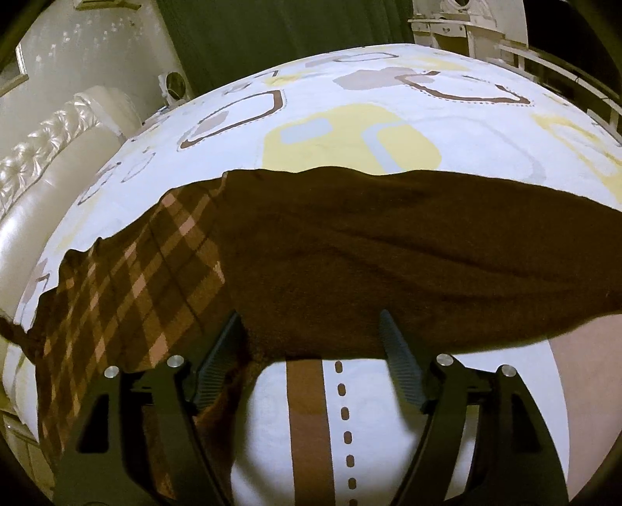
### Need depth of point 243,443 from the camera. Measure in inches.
3.4 in

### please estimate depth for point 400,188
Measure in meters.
0.155 m

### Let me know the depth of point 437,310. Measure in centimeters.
10.2 cm

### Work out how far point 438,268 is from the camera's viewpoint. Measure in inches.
4.6 in

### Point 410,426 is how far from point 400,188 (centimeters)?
14.4 cm

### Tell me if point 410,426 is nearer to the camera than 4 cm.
no

